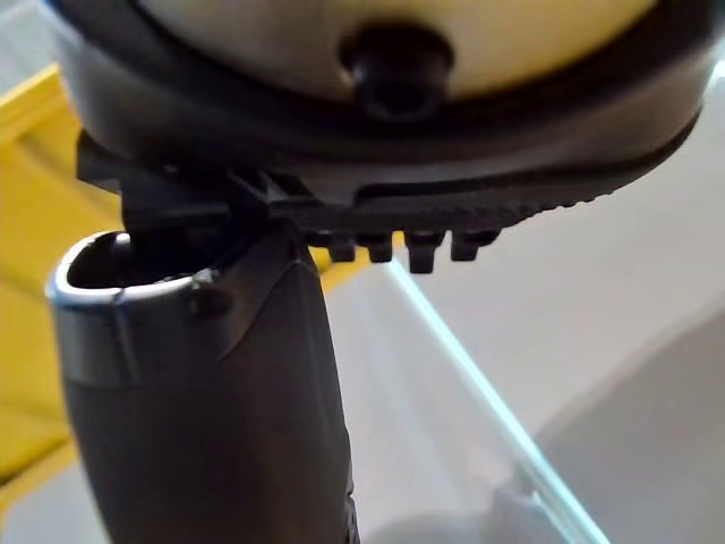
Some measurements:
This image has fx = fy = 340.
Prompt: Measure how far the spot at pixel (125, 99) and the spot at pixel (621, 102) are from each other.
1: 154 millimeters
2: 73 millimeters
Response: 2

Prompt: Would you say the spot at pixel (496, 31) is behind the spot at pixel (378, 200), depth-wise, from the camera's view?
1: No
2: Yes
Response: 1

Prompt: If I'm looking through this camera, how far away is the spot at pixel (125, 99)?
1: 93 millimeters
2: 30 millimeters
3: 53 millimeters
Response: 3

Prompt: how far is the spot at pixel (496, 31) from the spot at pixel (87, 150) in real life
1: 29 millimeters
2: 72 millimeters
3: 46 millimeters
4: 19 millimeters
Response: 2

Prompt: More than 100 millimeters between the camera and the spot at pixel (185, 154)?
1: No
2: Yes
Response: 1

